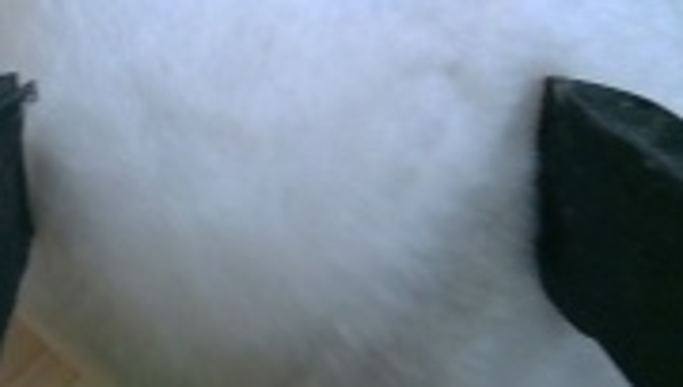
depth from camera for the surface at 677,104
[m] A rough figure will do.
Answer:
Approx. 0.11 meters
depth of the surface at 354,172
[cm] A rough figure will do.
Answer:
Approx. 11 centimeters
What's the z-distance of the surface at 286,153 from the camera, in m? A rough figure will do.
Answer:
Approx. 0.11 meters
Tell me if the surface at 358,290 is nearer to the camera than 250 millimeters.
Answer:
Yes
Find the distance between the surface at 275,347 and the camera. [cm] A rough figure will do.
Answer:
Approx. 12 centimeters
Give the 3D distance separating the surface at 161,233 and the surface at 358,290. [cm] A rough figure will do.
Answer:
Approx. 3 centimeters
